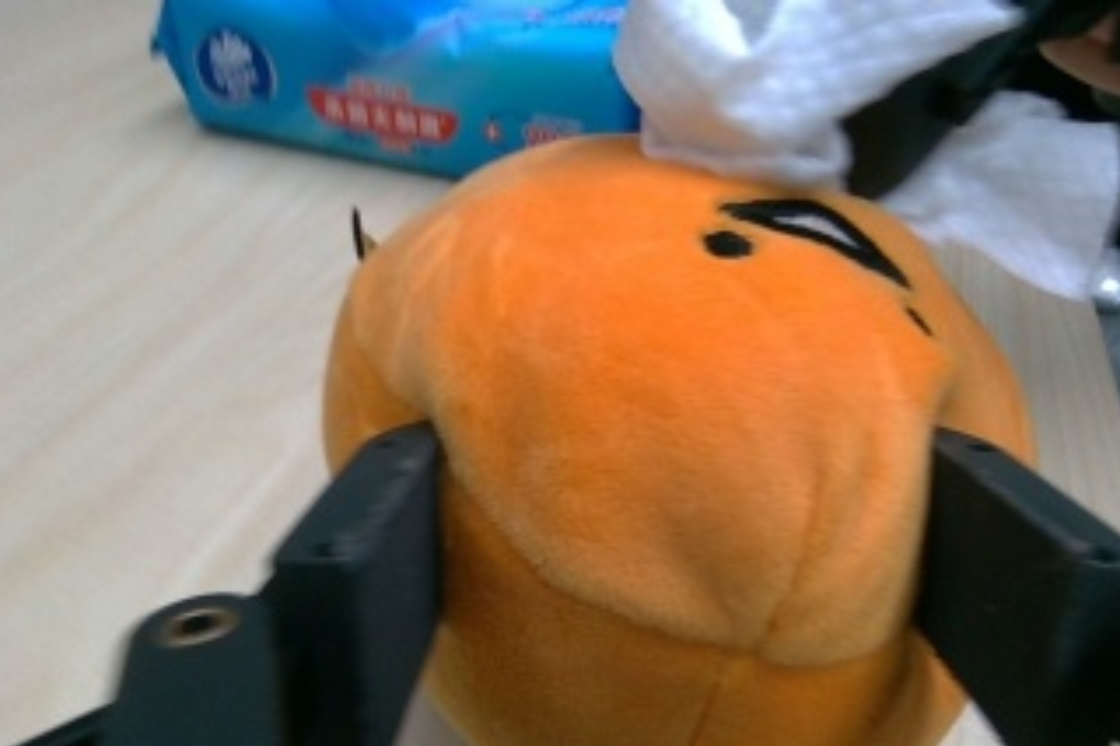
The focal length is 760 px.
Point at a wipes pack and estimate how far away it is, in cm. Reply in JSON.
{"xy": [421, 85], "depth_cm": 27.8}
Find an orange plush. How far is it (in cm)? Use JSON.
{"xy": [684, 348], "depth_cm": 7.9}
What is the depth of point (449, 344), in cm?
8.7
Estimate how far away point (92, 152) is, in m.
0.30
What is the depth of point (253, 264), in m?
0.26
